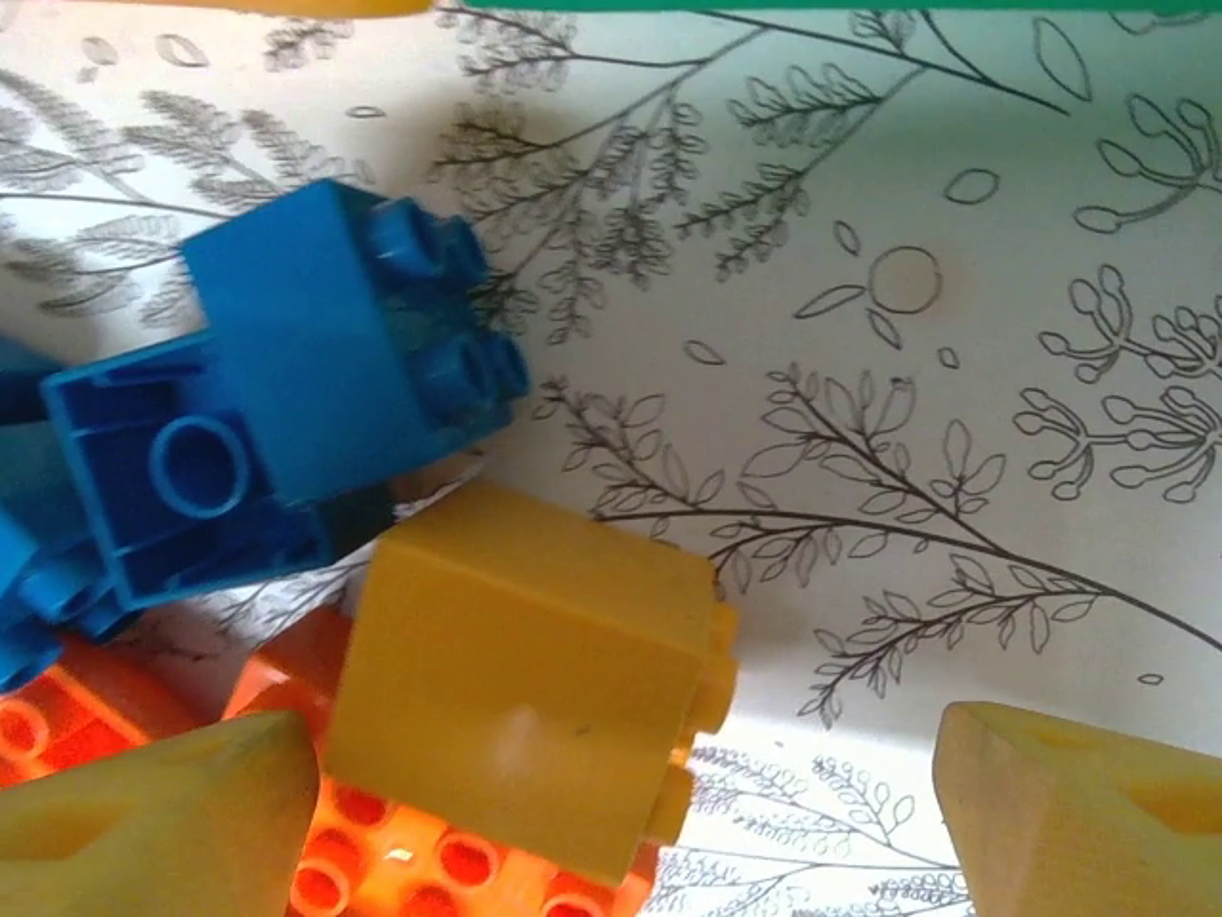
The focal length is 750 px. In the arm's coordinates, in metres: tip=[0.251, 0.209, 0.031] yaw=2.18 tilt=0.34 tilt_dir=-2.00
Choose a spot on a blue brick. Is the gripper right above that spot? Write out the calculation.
Blue brick: at (287, 409)
Going straight down, the gripper lands at: (626, 742)
Error right in the image ≈ -0.035 m
Error up in the image ≈ 0.043 m
Image right, in the arm's axes = (cos(yaw), sin(yaw)) = (cos(2.18), sin(2.18)) = (-0.572, 0.820)
Image up, in the arm's axes = (-sin(yaw), cos(yaw)) = (-0.820, -0.572)
Move = error right × image right + error up × image up = -0.035 × (-0.572, 0.820) + 0.043 × (-0.820, -0.572) = (-0.015, -0.053) m
Goal = tip + move = (0.251, 0.209) + (-0.015, -0.053) = (0.236, 0.156) m
Distance to move = √((-0.015)² + (-0.053)²) = 0.055 m
Lined up (within 0.02 m)? 0.055 ≥ 0.02, so no
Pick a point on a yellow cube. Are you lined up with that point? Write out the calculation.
Yellow cube: at (524, 698)
Going straight down, the gripper lands at: (626, 742)
Error right in the image ≈ -0.010 m
Error up in the image ≈ 0.010 m
Image right, in the arm's axes = (cos(yaw), sin(yaw)) = (cos(2.18), sin(2.18)) = (-0.572, 0.820)
Image up, in the arm's axes = (-sin(yaw), cos(yaw)) = (-0.820, -0.572)
Move = error right × image right + error up × image up = -0.010 × (-0.572, 0.820) + 0.010 × (-0.820, -0.572) = (-0.002, -0.014) m
Goal = tip + move = (0.251, 0.209) + (-0.002, -0.014) = (0.249, 0.195) m
Distance to move = √((-0.002)² + (-0.014)²) = 0.014 m
Lined up (within 0.02 m)? 0.014 < 0.02, so yes
